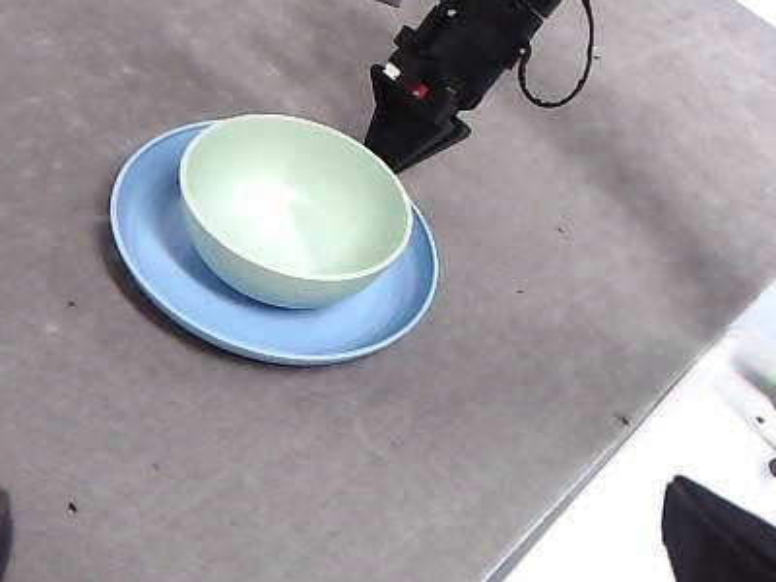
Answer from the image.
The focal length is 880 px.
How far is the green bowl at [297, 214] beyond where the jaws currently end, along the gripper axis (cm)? 43.5 cm
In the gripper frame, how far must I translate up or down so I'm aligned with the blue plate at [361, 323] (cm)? down by 12.7 cm
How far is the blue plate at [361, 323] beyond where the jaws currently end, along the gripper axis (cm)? 37.5 cm
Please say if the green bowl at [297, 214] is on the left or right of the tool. left
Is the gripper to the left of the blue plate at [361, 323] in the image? yep
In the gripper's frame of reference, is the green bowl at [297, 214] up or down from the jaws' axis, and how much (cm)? down by 7.7 cm
